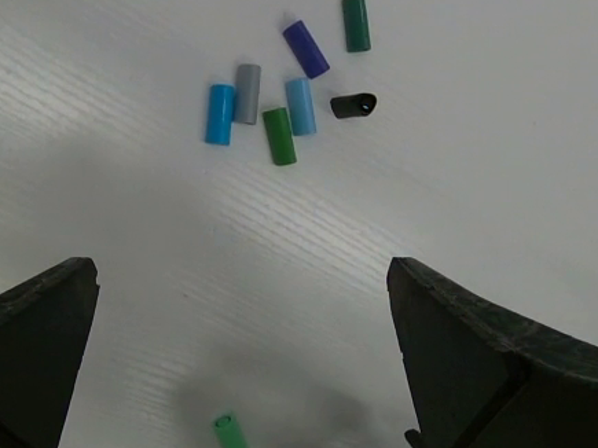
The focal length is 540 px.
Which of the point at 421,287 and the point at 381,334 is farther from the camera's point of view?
the point at 381,334

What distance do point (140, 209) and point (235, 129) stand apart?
0.064 m

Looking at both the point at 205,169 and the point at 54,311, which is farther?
the point at 205,169

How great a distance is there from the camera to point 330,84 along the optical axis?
0.975 ft

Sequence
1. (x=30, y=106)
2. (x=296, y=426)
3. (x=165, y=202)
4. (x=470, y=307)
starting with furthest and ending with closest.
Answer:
(x=296, y=426)
(x=165, y=202)
(x=30, y=106)
(x=470, y=307)

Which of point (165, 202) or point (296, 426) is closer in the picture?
point (165, 202)

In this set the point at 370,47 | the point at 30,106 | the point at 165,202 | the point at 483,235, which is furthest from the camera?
the point at 483,235

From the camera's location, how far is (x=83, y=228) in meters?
0.256

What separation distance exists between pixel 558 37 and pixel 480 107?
0.077 m

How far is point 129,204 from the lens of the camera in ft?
0.864

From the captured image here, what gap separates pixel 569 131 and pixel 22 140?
1.103 feet

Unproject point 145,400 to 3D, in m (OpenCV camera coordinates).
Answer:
(-0.081, 0.093, 0.279)

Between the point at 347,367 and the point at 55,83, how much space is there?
224 millimetres

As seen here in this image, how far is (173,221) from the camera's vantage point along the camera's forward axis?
0.273 m

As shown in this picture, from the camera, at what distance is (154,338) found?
0.277 metres

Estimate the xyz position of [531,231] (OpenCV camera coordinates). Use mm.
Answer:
(154, 5, 367)

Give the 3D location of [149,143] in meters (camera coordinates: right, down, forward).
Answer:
(-0.075, -0.040, 0.263)

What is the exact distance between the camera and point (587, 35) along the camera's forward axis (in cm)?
36.5

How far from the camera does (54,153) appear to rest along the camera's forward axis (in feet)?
0.807

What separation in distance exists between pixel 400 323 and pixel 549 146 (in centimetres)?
27.1

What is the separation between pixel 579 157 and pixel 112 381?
0.330m

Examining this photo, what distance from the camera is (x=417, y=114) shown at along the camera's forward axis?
0.321 m

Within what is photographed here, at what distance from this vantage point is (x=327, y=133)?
0.986ft
